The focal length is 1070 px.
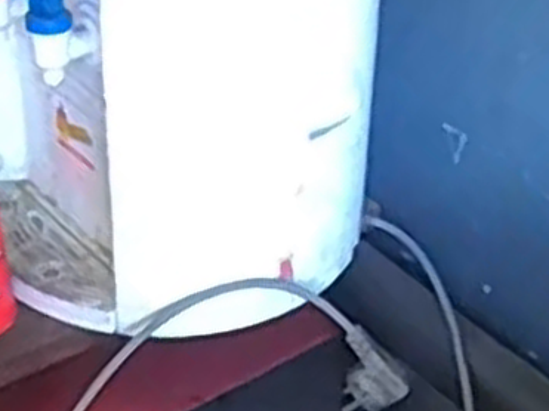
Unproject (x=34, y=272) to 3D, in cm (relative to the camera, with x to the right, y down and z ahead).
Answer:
(-16.7, 4.7, 73.8)

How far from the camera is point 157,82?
62.0 centimetres

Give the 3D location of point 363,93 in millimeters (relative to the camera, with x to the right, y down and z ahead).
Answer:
(60, -76, 725)

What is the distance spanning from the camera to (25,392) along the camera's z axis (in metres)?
0.698

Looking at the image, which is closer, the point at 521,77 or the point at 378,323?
the point at 521,77

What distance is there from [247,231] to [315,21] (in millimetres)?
147

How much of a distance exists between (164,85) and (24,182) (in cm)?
24.7

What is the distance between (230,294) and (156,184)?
0.100 metres

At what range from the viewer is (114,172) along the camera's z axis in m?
0.648

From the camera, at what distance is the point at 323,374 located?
2.598 ft

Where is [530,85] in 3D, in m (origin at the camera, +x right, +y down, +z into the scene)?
(0.164, -0.078, 0.688)

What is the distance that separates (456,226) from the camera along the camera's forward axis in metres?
0.803

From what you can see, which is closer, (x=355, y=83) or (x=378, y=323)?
(x=355, y=83)

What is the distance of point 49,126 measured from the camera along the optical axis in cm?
77.1

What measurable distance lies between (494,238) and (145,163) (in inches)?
10.68

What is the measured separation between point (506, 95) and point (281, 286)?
196 mm

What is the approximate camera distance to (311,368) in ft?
2.618

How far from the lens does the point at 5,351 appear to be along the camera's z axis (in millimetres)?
701

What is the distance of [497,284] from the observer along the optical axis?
78.2cm

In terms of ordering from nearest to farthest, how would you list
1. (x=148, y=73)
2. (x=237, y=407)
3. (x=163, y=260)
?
(x=148, y=73)
(x=163, y=260)
(x=237, y=407)

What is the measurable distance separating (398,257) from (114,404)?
0.262 meters

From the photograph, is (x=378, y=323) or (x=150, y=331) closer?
(x=150, y=331)

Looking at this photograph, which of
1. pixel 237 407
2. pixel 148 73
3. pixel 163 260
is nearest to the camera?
pixel 148 73
